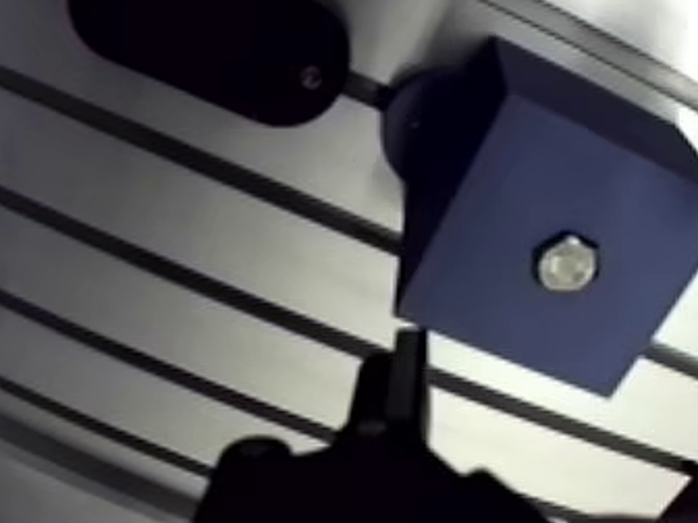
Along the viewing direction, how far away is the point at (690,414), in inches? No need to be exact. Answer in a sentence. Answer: The point at (690,414) appears at a camera distance of 13 inches.
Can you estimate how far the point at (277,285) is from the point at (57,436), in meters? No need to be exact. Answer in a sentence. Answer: The point at (57,436) and the point at (277,285) are 0.15 meters apart.
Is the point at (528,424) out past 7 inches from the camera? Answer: Yes.
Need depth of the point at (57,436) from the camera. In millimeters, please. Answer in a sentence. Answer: The point at (57,436) has a depth from the camera of 373 millimeters.
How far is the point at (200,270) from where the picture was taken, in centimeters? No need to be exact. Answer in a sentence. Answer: The camera is separated from the point at (200,270) by 31 centimeters.
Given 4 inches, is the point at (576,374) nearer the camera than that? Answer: No.
